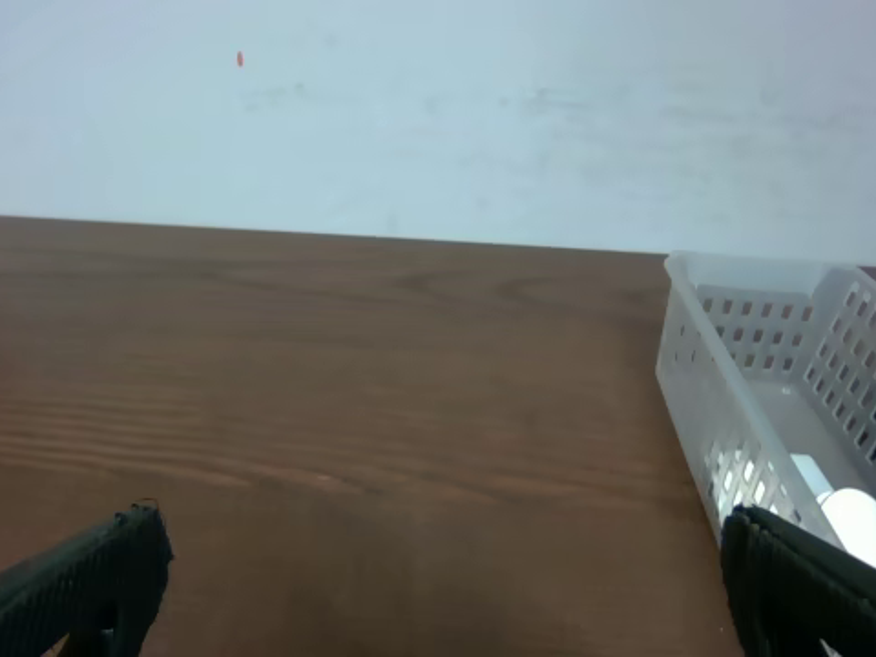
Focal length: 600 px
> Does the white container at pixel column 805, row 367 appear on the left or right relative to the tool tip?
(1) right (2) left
1
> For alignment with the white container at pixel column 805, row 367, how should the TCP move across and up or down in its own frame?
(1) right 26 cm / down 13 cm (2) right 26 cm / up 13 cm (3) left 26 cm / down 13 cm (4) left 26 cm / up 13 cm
1
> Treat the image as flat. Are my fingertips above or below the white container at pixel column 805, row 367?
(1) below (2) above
1
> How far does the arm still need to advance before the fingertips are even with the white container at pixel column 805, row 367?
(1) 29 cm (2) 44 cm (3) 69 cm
1
